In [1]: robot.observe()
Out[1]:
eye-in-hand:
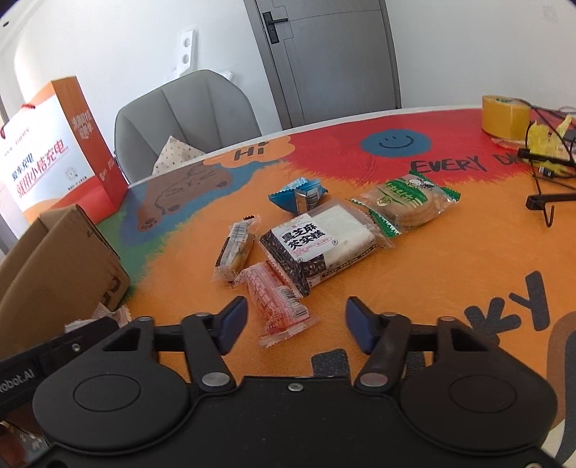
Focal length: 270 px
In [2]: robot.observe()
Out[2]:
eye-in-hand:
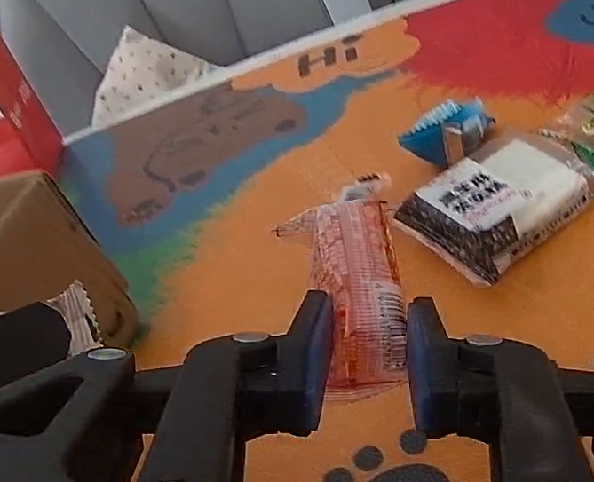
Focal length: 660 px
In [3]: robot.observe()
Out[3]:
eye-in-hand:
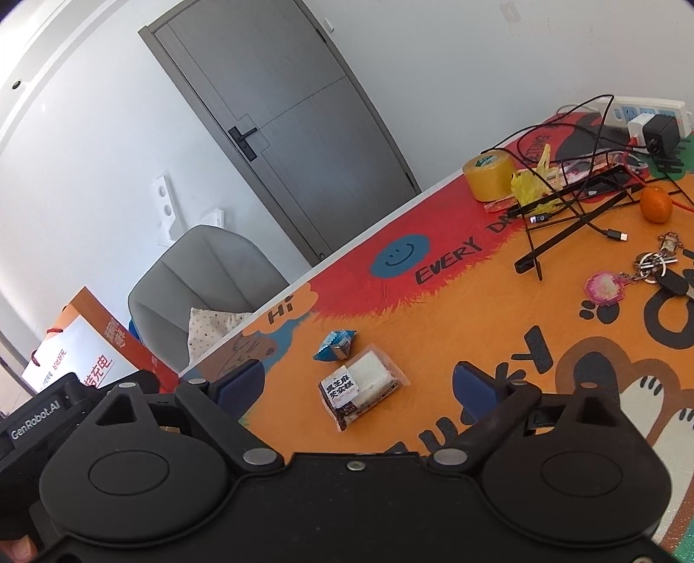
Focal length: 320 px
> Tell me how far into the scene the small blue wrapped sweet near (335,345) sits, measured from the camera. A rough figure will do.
336 mm.
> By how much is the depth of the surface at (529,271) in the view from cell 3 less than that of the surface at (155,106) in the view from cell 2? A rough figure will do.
269 mm.
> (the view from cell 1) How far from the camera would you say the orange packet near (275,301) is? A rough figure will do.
158 mm.
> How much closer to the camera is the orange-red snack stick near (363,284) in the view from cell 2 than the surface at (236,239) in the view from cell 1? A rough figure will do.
72 mm.
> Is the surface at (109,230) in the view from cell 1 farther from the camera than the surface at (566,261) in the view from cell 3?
Yes.
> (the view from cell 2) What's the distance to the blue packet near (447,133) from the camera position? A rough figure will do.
307 mm.
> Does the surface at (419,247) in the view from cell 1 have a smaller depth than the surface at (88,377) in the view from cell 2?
No.
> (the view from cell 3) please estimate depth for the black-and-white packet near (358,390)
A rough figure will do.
279 mm.
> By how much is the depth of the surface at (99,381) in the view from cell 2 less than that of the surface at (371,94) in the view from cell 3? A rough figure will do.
1537 mm.
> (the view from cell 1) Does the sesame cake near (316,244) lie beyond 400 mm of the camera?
No.
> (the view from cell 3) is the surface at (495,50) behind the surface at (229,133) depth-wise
No.
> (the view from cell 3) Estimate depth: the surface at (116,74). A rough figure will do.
1188 mm.
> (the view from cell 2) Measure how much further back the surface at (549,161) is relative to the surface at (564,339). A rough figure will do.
43 mm.
